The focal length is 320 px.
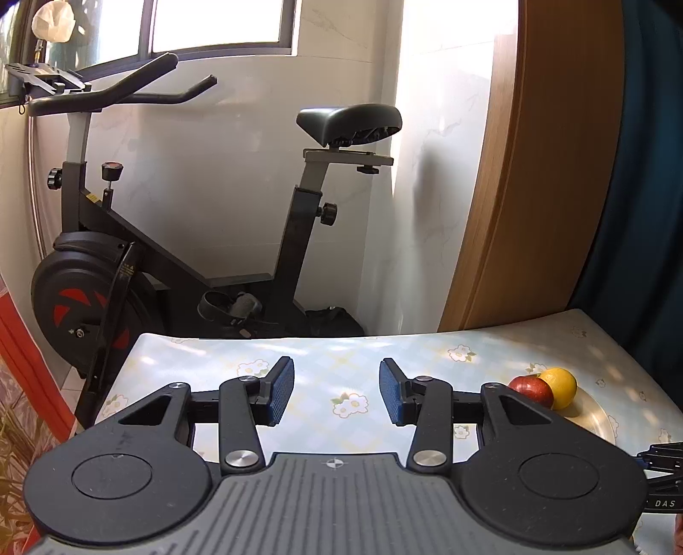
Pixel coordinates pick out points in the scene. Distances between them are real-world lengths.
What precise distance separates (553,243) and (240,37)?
1068 millimetres

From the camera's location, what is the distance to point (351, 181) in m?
0.969

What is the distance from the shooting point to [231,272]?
103.5cm

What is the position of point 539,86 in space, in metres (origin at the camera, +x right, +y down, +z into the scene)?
(0.289, -0.288, 0.316)

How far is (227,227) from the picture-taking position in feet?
3.147

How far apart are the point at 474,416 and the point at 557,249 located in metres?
0.544

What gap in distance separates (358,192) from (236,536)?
102.1cm

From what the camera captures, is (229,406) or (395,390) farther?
(395,390)

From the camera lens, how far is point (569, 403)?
318mm

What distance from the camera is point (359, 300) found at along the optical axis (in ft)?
3.978

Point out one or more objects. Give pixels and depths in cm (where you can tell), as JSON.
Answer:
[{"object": "apple", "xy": [531, 391]}, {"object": "orange", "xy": [559, 387], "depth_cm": 32.6}, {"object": "dark blue curtain", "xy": [640, 171]}, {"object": "plate", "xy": [595, 421], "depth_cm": 30.6}, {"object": "exercise bike", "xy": [128, 273], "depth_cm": 64.1}]

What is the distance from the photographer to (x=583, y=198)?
0.434 meters

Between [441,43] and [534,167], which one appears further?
[441,43]

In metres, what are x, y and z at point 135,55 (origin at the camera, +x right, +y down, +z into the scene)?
(-0.665, -0.770, 0.682)

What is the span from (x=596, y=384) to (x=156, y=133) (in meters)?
1.207

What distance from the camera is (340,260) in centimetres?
110.9

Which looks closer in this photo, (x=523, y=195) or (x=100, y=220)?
(x=523, y=195)

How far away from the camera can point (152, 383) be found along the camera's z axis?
1.187ft
